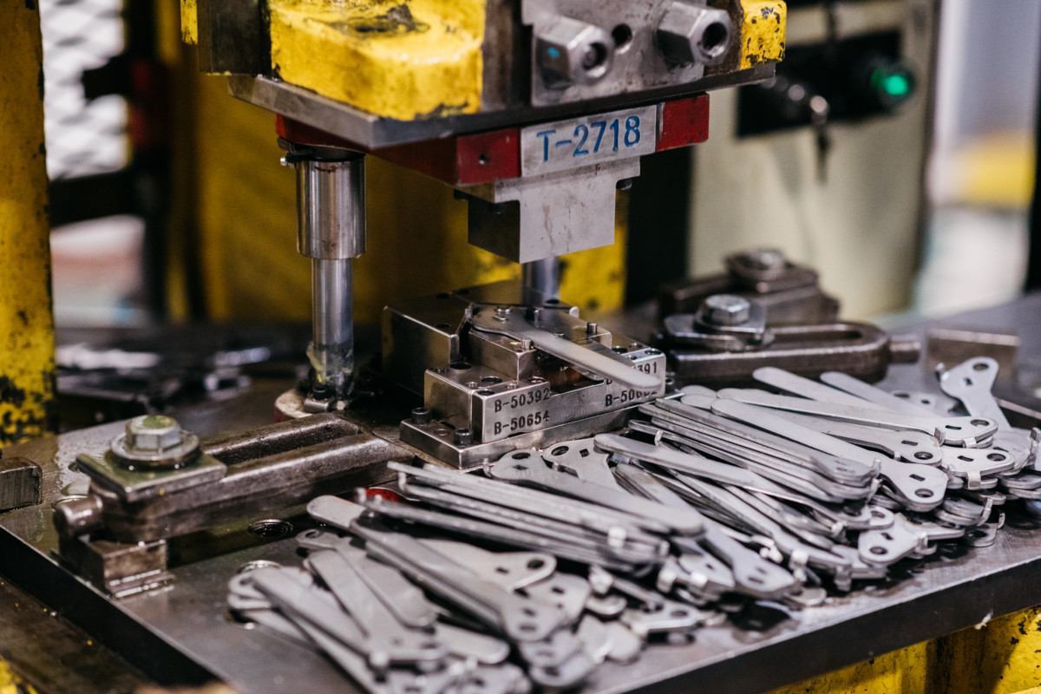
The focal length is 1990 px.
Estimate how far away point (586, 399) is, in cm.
107.5
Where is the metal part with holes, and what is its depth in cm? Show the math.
Pixel: (880, 417)
Opposite edges: (713, 405), (992, 434)
Size in the image = sqrt((992 - 713)^2 + (434 - 405)^2) = 281 px
Actual size: about 15.3 cm
Distance from the camera = focal length * actual size / size in the image = 1990 * 15.3 / 281 = 108.4 cm
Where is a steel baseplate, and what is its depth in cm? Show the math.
Pixel: (493, 450)
Opposite edges: (402, 442), (634, 413)
Size in the image = sqrt((634 - 402)^2 + (442 - 413)^2) = 234 px
Actual size: about 12.4 cm
Distance from the camera = focal length * actual size / size in the image = 1990 * 12.4 / 234 = 105.5 cm
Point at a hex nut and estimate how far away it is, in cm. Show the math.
Pixel: (572, 52)
Opposite edges: (535, 49), (613, 56)
Size in the image = sqrt((613 - 535)^2 + (56 - 49)^2) = 78 px
Actual size: about 3.7 cm
Distance from the camera = focal length * actual size / size in the image = 1990 * 3.7 / 78 = 94.4 cm
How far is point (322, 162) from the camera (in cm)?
105.7
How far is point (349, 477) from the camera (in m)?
1.043
